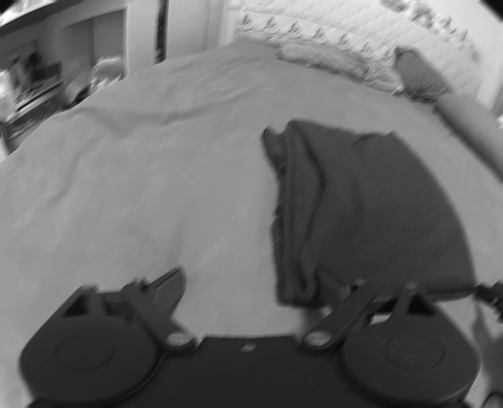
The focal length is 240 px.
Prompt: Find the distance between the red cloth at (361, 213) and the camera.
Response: 19.5 centimeters.

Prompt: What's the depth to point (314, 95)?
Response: 46.9 centimeters.

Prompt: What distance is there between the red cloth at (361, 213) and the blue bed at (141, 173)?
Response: 20.7 centimeters.

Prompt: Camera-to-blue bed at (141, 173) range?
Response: 19.9 centimeters.

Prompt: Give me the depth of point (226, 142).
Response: 25.6 centimeters.

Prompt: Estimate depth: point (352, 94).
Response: 57.9 centimeters.

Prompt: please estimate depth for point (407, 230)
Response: 19.0 centimeters.

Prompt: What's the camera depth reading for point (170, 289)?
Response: 12.2 centimeters.

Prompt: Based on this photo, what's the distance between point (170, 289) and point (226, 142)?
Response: 18.6 centimeters.

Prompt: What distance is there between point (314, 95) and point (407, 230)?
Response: 40.7 centimeters.

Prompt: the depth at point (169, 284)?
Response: 12.2 centimeters.

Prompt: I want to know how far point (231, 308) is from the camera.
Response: 14.0 centimeters.

